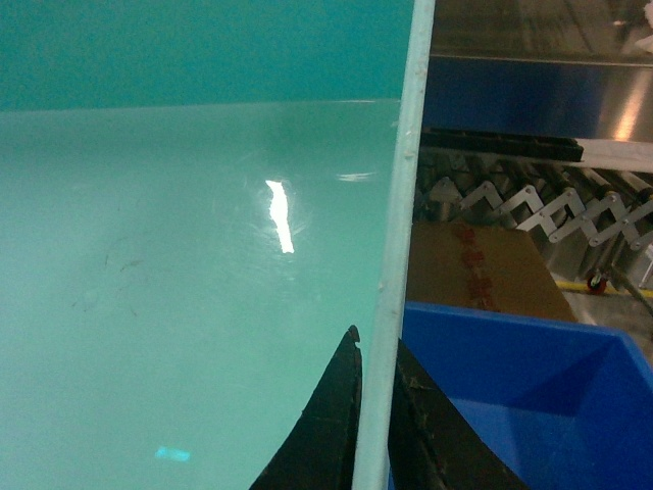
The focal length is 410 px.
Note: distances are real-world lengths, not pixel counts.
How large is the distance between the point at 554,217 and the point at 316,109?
119.1cm

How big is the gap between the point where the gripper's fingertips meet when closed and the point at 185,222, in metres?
0.116

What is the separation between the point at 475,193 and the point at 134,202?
109.7 cm

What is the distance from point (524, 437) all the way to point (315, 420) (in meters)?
0.645

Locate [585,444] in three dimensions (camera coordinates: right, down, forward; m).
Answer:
(0.363, 0.276, 0.583)

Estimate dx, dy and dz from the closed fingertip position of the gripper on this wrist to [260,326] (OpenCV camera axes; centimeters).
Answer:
(-3.7, 0.6, 6.1)

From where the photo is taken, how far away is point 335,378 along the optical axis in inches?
3.16

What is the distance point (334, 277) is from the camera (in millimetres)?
168

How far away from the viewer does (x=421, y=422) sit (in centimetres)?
7.1

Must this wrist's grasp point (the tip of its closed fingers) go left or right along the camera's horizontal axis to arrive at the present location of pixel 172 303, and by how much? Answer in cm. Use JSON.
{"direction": "left", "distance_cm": 7.6}

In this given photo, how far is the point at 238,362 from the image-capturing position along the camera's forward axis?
159mm

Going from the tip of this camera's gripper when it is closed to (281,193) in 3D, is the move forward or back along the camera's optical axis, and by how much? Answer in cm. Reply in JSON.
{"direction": "forward", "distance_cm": 7.2}

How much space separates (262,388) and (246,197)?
7.9 cm

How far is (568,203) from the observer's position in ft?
3.710

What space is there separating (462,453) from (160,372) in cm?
13.2

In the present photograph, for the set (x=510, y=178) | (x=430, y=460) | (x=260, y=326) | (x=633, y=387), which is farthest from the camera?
(x=510, y=178)

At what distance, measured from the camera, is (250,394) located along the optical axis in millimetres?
154

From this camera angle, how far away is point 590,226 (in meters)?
1.147

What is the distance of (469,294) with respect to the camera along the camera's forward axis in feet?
2.893

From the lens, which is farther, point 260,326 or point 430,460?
point 260,326

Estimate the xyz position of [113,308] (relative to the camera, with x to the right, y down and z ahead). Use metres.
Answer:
(-0.095, 0.025, 0.178)

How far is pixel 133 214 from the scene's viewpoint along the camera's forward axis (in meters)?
0.189

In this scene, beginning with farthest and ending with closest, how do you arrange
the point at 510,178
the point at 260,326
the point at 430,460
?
the point at 510,178, the point at 260,326, the point at 430,460

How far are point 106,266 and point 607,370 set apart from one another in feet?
2.026

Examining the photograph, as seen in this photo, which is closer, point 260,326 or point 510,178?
point 260,326

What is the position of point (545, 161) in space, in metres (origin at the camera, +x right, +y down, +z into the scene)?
(0.643, -0.274, 1.230)

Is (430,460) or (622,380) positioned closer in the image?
(430,460)
